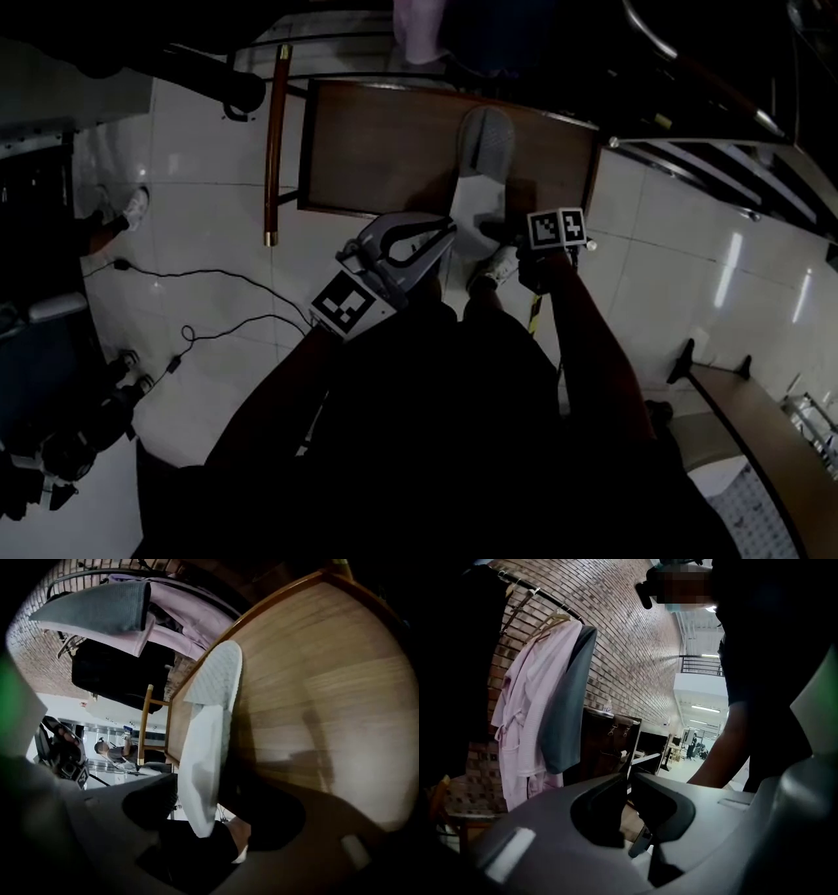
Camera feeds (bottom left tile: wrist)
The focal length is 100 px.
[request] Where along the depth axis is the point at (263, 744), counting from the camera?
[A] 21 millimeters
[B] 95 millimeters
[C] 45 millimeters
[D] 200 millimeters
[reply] [B]
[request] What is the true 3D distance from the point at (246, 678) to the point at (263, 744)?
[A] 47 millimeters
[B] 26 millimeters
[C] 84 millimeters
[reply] [C]
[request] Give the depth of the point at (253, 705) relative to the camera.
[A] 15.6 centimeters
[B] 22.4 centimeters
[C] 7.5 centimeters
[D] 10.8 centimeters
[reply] [D]
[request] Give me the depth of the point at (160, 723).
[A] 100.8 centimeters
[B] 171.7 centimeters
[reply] [B]
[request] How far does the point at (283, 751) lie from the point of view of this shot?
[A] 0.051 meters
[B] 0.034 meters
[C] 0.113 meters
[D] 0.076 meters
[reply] [D]
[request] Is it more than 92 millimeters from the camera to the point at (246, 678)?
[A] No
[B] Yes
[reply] [B]
